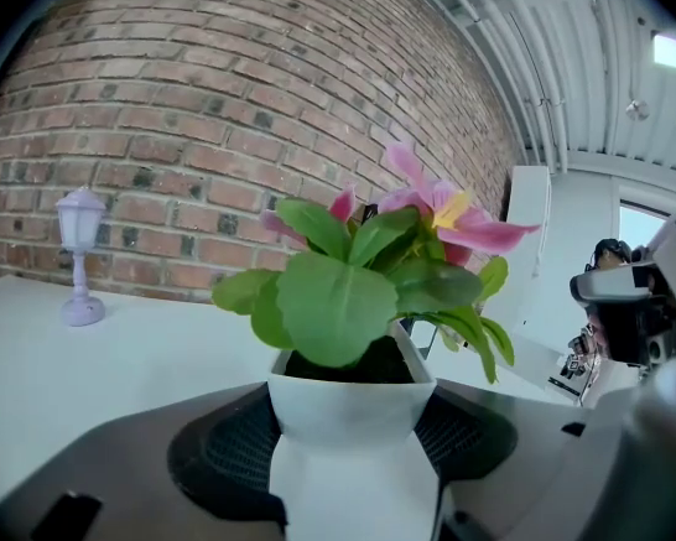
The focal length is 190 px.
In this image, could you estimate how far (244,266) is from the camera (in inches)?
15.18

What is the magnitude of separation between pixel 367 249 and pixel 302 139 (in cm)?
44.8

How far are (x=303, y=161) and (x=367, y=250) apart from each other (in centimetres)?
42.7

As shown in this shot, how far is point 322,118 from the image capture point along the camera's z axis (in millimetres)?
393

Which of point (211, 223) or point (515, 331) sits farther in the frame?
point (515, 331)

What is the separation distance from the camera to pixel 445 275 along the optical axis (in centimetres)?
5.9

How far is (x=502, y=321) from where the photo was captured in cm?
95.3

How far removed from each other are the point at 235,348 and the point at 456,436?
0.287m

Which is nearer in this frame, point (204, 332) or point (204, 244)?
point (204, 332)

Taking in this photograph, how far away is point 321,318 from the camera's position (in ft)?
0.150

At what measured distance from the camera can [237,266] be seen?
0.378 meters

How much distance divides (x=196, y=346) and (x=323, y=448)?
25.5cm

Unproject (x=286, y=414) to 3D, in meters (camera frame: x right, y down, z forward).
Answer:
(-0.020, 0.053, 0.057)

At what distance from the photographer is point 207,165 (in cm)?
30.6

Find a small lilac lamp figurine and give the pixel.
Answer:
(81, 255)

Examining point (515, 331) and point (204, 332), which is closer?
point (204, 332)

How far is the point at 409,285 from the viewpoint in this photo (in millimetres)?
59

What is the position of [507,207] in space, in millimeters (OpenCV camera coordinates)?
(1322, -530, 1135)
